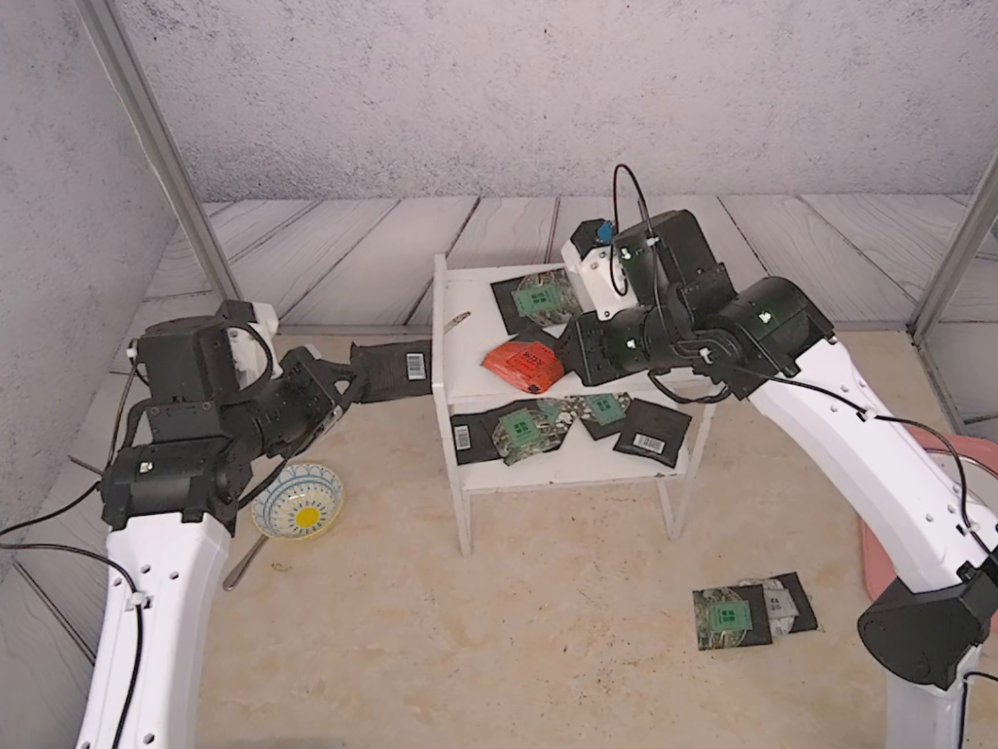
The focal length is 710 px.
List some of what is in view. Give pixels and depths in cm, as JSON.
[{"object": "green tea bag top shelf", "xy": [548, 301], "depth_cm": 79.6}, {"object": "black tea bag under red", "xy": [386, 370], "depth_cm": 72.9}, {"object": "white two-tier shelf", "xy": [517, 419], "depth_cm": 89.5}, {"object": "green crumpled tea bag", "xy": [517, 434], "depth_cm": 88.1}, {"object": "metal spoon", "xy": [238, 570], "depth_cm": 94.7}, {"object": "pink tray", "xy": [987, 466], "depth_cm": 101.7}]
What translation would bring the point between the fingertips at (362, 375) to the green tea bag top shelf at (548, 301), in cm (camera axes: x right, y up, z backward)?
19.0, 8.3, -6.9
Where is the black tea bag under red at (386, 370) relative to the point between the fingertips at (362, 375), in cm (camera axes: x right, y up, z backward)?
2.5, 0.5, -0.2
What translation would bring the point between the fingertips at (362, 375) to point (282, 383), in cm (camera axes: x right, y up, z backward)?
-4.4, -0.7, 9.9
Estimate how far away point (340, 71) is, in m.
0.94
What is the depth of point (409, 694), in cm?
84.9
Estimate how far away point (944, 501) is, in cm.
48.1
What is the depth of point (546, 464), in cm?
86.8
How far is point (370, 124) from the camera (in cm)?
99.7
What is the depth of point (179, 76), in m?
0.94
